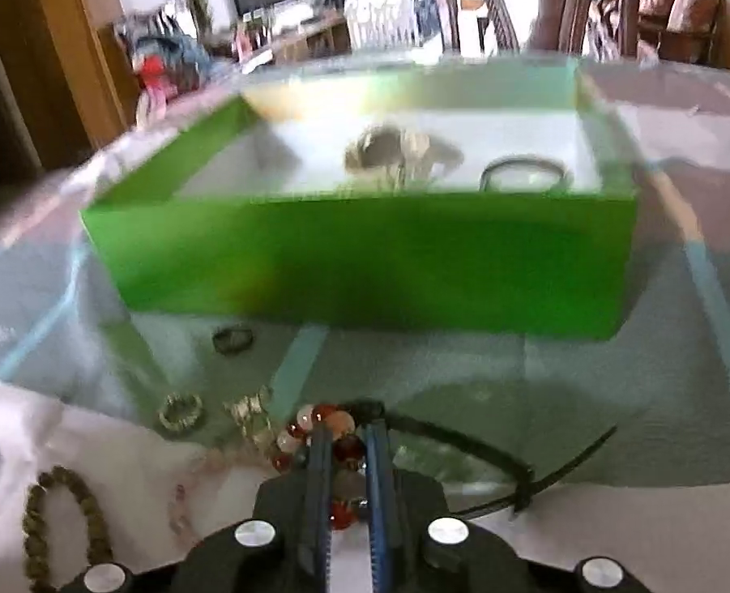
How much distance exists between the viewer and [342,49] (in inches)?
181.32

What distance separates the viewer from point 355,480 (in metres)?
0.122

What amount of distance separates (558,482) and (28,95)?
4341 millimetres

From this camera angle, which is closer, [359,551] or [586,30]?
[359,551]

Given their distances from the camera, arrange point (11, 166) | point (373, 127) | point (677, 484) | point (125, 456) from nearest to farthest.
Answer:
1. point (677, 484)
2. point (125, 456)
3. point (373, 127)
4. point (11, 166)

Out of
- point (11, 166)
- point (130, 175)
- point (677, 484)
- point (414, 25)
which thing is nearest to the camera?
point (677, 484)

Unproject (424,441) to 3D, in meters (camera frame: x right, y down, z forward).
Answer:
(0.023, 0.056, 0.185)

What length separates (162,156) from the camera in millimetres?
307

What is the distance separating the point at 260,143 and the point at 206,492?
0.311m

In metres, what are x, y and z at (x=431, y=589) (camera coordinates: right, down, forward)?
(0.010, 0.044, 0.065)

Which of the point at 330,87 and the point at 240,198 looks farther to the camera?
the point at 330,87

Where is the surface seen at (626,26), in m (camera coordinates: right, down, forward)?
(0.518, -0.535, 0.781)

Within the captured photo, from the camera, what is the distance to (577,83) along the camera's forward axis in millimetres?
308

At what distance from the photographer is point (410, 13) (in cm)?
424.5

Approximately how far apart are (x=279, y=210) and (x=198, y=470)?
0.114m

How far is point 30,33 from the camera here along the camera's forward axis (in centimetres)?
270.5

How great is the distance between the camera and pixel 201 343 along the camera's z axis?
25.3cm

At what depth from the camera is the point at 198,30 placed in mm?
3368

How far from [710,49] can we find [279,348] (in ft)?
8.817

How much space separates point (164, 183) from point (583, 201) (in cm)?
26.2

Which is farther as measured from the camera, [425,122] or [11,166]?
[11,166]

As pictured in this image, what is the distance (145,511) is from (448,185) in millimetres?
274

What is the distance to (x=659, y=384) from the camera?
183 millimetres
